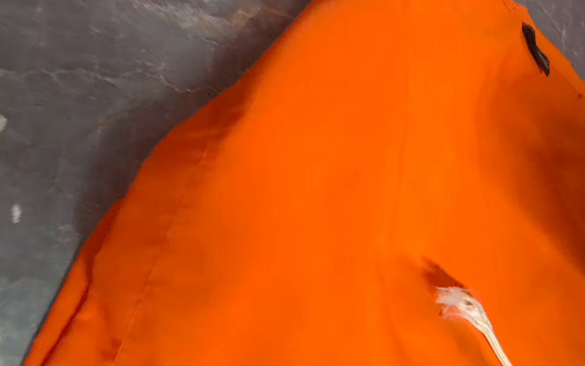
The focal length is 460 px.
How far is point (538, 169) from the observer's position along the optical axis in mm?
335

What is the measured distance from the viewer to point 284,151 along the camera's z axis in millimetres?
187

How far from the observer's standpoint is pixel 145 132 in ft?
0.57

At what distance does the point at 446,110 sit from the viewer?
0.28 m

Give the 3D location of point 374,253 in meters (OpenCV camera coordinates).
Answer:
(0.034, 0.028, 0.224)

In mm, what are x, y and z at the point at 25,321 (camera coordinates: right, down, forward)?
(-90, 44, 144)

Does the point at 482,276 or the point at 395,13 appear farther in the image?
the point at 482,276

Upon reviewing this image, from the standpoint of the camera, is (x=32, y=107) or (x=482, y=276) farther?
(x=482, y=276)

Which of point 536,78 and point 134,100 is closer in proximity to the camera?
point 134,100

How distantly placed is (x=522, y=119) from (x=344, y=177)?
17.2cm

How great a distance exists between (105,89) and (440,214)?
187 millimetres

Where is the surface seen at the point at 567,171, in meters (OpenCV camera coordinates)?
(0.176, -0.010, 0.354)

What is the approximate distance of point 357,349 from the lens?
8.44 inches

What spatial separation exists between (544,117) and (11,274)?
1.082 ft

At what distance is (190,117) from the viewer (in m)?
0.18

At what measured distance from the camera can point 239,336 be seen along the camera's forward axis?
0.18 m

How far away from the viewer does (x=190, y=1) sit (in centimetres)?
18.8

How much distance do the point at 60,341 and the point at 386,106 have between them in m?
0.17

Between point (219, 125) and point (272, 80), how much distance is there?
29 mm

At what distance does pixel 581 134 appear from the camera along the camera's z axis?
0.36 m

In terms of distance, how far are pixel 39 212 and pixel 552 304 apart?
1.015 feet

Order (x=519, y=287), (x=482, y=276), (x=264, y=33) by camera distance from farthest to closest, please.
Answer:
1. (x=519, y=287)
2. (x=482, y=276)
3. (x=264, y=33)

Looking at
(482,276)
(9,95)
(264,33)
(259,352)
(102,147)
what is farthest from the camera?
(482,276)
